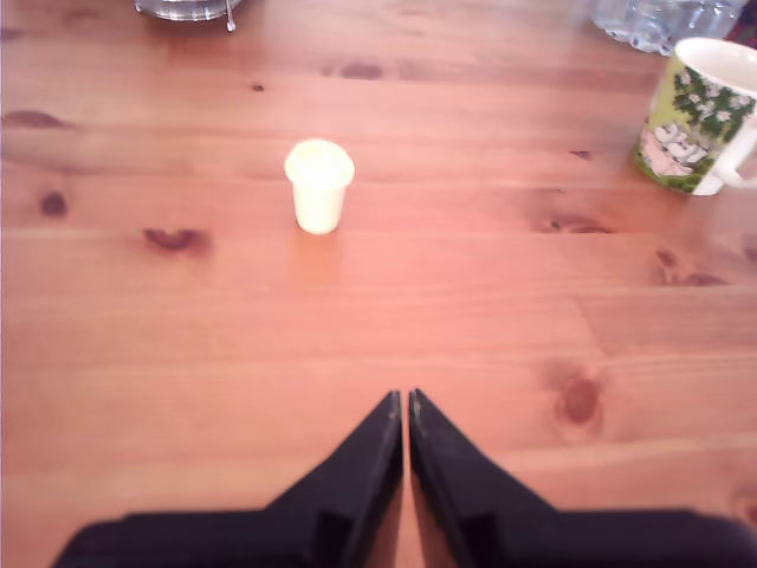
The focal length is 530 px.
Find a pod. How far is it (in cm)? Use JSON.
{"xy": [318, 185], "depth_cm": 27.9}
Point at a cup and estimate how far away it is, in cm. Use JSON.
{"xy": [699, 115], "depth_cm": 35.3}
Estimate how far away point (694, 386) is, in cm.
26.3
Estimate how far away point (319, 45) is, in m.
0.457
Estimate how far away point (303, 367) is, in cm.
24.4
